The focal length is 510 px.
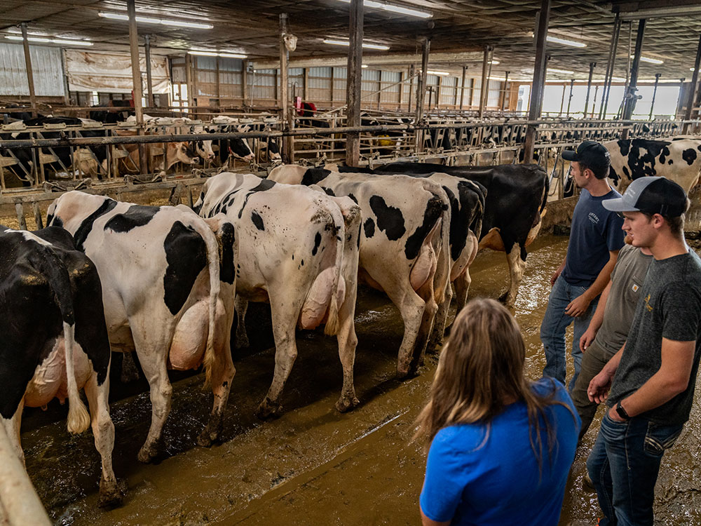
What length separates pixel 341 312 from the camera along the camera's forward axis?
13.9 ft

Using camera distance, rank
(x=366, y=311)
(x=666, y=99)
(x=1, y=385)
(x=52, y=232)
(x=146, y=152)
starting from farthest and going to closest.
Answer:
1. (x=666, y=99)
2. (x=146, y=152)
3. (x=366, y=311)
4. (x=52, y=232)
5. (x=1, y=385)

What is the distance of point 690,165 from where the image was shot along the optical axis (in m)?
11.5

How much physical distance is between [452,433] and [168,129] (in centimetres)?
1258

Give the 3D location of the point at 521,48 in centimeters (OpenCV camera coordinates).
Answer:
(605, -759, 1789)

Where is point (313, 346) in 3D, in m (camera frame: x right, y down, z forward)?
(-0.39, 0.87, 5.31)

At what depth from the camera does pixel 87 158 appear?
11.3 m

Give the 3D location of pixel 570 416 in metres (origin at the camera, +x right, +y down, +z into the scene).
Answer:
(0.68, 0.47, 1.55)

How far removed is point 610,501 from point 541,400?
1.68 metres

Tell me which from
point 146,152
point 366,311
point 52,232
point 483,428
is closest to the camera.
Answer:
point 483,428

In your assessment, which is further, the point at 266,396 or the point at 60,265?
the point at 266,396

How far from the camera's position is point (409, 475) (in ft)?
11.3

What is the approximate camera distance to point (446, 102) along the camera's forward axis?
118 feet

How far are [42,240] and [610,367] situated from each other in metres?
3.22

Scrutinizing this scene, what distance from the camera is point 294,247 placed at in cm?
391

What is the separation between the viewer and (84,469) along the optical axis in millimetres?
3395

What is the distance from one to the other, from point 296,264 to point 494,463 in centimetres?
272

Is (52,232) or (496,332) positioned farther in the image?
(52,232)

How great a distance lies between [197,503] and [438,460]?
7.56 feet

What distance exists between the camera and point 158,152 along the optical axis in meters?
12.5

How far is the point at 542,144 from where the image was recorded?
38.2 ft

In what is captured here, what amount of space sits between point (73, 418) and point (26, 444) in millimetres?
1251

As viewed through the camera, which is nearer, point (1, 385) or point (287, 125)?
point (1, 385)
